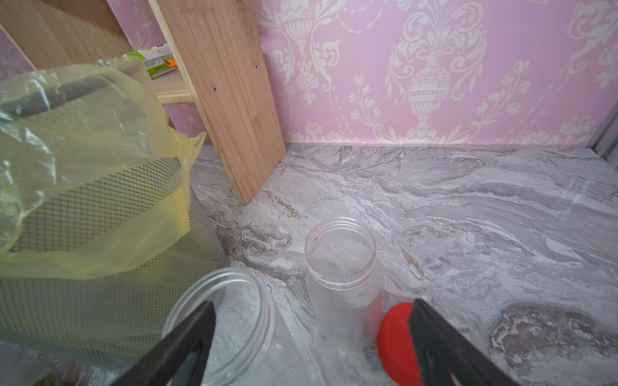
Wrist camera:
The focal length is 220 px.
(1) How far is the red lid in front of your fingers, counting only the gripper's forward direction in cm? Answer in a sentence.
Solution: The red lid lies ahead of the gripper tips, along the gripper axis, by 6 cm.
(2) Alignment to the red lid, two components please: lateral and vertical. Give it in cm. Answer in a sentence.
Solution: To face the red lid head-on, the hand should translate 8 cm to the right and 13 cm down.
